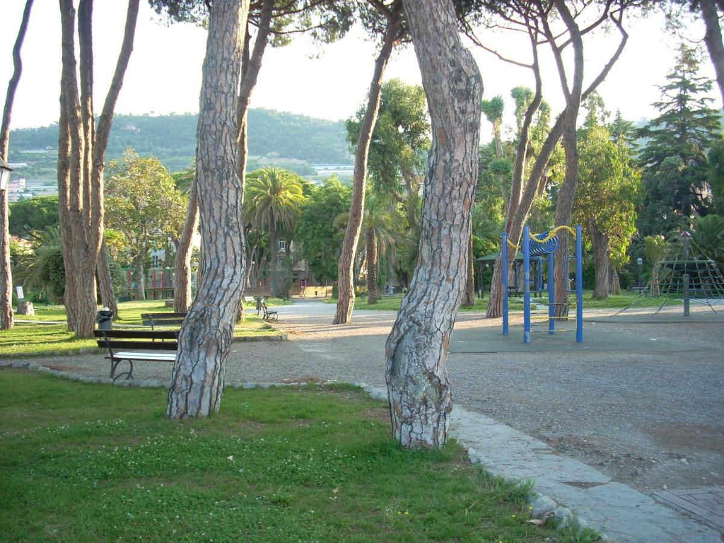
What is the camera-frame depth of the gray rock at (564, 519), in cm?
341.0
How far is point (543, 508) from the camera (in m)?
3.58
